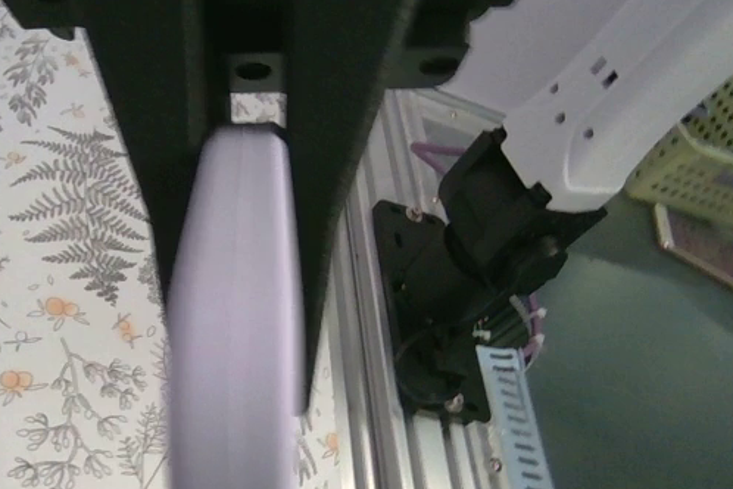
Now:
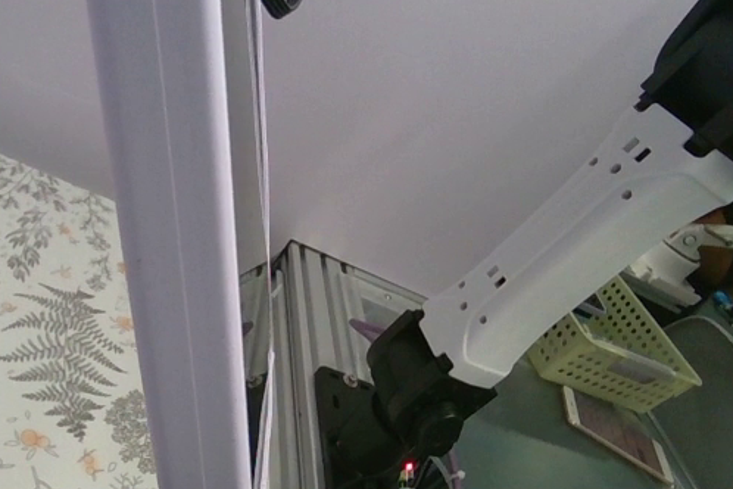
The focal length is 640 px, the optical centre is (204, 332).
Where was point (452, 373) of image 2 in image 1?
[550, 205]
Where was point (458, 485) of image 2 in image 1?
[538, 324]
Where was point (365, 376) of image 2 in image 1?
[432, 209]
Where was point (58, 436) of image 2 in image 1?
[87, 302]
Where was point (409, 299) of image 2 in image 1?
[480, 116]
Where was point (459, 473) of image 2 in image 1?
[540, 311]
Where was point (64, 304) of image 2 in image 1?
[79, 149]
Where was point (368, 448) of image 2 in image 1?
[440, 291]
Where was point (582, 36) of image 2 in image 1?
out of view
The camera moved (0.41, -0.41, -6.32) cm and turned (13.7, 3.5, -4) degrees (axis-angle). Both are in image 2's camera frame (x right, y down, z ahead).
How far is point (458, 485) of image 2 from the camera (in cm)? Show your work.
In image 1: (538, 324)
Lens distortion: small
Corrected for the turn = (538, 324) rotated by (-13.7, -3.5, 4) degrees = (493, 500)
Shift in x = 493 − 458 = 35 px
Pixels from centre = 493 − 204 = 289 px
Depth = (focal length × move right − pixels from centre × move ahead) ÷ shift = (640 × 0.41 − 289 × (-6.32)) ÷ 35 = (262.4 − (-1826.48)) ÷ 35 = 2088.88 ÷ 35 = 59.7 cm
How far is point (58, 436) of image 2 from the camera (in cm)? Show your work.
In image 1: (87, 302)
Lens distortion: small
Corrected for the turn = (87, 302) rotated by (-13.7, -3.5, 4) degrees = (41, 447)
Shift in x = 41 − 58 = -17 px
Pixels from centre = 41 − 204 = -163 px
Depth = (focal length × move right − pixels from centre × move ahead) ÷ shift = (640 × 0.41 − (-163) × (-6.32)) ÷ (-17) = (262.4 − 1030.16) ÷ (-17) = -767.76 ÷ (-17) = 45.2 cm
